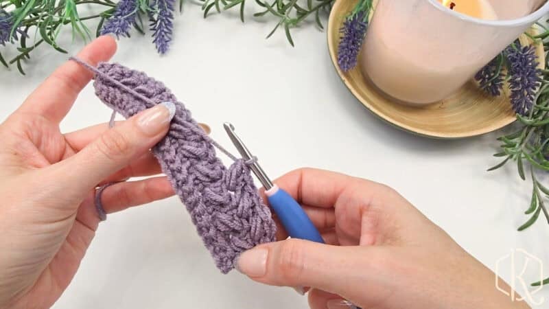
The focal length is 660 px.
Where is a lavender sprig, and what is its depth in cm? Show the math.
Pixel: (523, 77)
Endpoints: (519, 45), (524, 115)
Size in the image = √((524 − 519)² + (115 − 45)²) = 70 px
Actual size ≈ 5.6 cm
Depth = focal length × actual size / size in the image = 660 × 5.6 / 70 = 52.8 cm
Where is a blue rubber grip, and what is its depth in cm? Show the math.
Pixel: (294, 217)
Endpoints: (273, 194), (322, 243)
Size in the image = √((322 − 273)² + (243 − 194)²) = 69 px
Actual size ≈ 4.7 cm
Depth = focal length × actual size / size in the image = 660 × 4.7 / 69 = 45.0 cm
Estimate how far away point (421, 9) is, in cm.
47.1
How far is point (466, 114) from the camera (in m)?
0.562
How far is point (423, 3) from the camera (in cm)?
46.7
